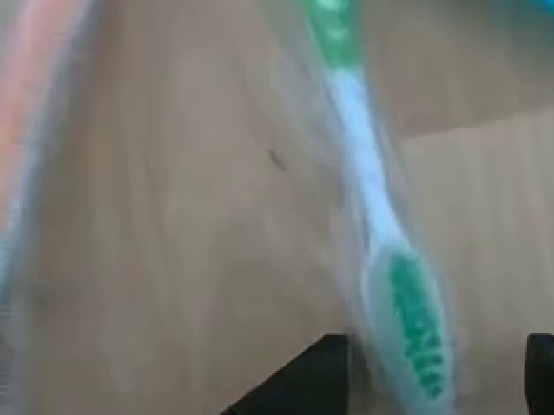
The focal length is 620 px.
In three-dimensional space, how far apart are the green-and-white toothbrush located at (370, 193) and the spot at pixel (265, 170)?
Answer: Roughly 2.0 centimetres.
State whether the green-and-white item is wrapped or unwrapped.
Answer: Wrapped in clear plastic
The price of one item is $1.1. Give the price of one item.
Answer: One item costs $1.1.
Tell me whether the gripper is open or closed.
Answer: Open
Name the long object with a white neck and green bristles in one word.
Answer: Toothbrush
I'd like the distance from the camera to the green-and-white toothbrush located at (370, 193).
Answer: Estimated at 11.6 centimetres.
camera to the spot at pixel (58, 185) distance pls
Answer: Looks like 12.1 centimetres.
